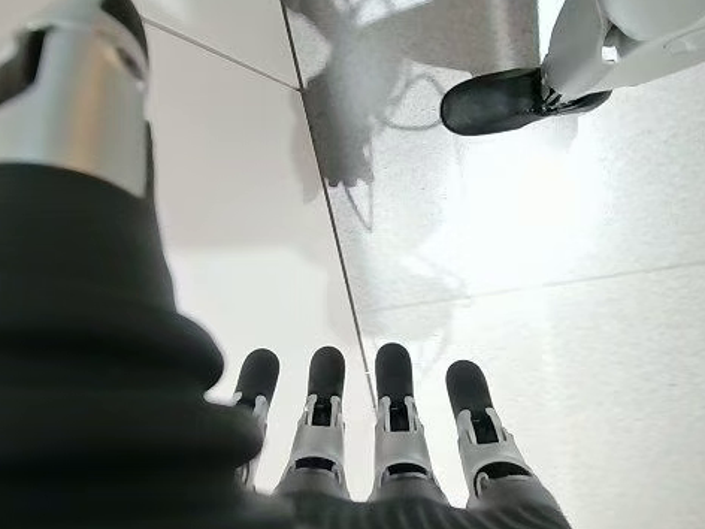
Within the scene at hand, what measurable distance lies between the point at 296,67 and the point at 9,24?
388 mm

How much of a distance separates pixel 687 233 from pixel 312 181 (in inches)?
17.35

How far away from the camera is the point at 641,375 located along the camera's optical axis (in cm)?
61.5

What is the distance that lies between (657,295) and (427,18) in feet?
1.405

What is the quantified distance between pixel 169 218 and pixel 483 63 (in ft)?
1.477

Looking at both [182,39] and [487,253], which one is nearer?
[182,39]

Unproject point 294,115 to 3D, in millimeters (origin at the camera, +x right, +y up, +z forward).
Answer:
(-59, 152, 481)

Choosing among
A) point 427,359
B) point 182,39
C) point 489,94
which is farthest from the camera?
point 427,359

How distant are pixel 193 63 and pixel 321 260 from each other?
0.235 meters

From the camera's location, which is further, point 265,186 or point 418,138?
point 418,138

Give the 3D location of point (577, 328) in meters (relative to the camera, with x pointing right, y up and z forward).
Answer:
(0.286, -0.081, 0.612)

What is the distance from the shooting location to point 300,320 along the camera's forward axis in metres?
0.387

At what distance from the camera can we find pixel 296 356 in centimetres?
36.6

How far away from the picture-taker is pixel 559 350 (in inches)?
24.49

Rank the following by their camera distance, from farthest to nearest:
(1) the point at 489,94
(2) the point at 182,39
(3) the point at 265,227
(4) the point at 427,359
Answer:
(4) the point at 427,359 → (1) the point at 489,94 → (3) the point at 265,227 → (2) the point at 182,39

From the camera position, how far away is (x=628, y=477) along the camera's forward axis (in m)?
0.649

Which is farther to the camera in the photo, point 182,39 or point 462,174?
point 462,174

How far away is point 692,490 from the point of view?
640mm

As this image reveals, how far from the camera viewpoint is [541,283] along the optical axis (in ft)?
1.984

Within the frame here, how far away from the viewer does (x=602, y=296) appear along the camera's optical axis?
23.56 inches

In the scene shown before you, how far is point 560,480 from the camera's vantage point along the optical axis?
66.4 cm

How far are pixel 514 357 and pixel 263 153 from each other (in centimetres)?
43.9

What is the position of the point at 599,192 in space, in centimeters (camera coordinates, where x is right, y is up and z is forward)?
(29.1, 8.5, 57.0)
